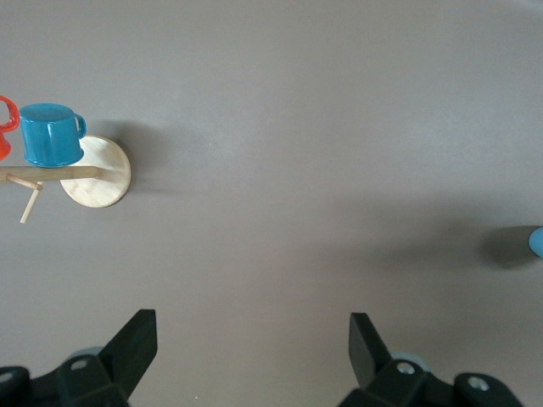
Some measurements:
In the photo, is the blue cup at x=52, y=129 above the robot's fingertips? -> yes
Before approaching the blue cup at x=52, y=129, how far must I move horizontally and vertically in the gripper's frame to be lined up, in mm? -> left by 289, up by 142
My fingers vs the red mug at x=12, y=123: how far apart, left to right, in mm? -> left by 292
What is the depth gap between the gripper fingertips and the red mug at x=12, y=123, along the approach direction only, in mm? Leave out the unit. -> 224
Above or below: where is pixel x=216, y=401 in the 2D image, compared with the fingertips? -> below
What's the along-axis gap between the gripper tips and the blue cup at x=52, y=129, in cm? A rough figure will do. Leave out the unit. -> 29
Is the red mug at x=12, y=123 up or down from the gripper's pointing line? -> up
